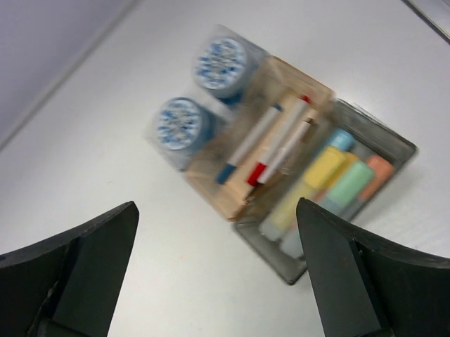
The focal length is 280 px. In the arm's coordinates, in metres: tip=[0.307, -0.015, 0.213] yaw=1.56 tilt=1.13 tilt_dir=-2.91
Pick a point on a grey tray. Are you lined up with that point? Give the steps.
Grey tray: at (380, 126)
Going straight down, the gripper lands at: (290, 215)
Gap right in the picture ≈ 0.089 m
Gap up in the picture ≈ 0.073 m
Picture right, in the arm's axes = (cos(yaw), sin(yaw)) = (cos(1.56), sin(1.56)) = (0.011, 1.000)
Picture up, in the arm's axes = (-sin(yaw), cos(yaw)) = (-1.000, 0.011)
Move = gap right × picture right + gap up × picture up = 0.089 × (0.011, 1.000) + 0.073 × (-1.000, 0.011) = (-0.072, 0.090) m
New position = tip + move = (0.307, -0.015) + (-0.072, 0.090) = (0.235, 0.075) m
Length of the move = √((-0.072)² + 0.090²) = 0.115 m
Lined up (within 0.02 m)? 0.115 ≥ 0.02, so no
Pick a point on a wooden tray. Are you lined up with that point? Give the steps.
Wooden tray: at (228, 196)
Going straight down, the gripper lands at: (290, 215)
Gap right in the picture ≈ -0.083 m
Gap up in the picture ≈ 0.027 m
Picture right, in the arm's axes = (cos(yaw), sin(yaw)) = (cos(1.56), sin(1.56)) = (0.011, 1.000)
Picture up, in the arm's axes = (-sin(yaw), cos(yaw)) = (-1.000, 0.011)
Move = gap right × picture right + gap up × picture up = -0.083 × (0.011, 1.000) + 0.027 × (-1.000, 0.011) = (-0.028, -0.083) m
New position = tip + move = (0.307, -0.015) + (-0.028, -0.083) = (0.279, -0.098) m
Length of the move = √((-0.028)² + (-0.083)²) = 0.088 m
Lined up (within 0.02 m)? 0.088 ≥ 0.02, so no
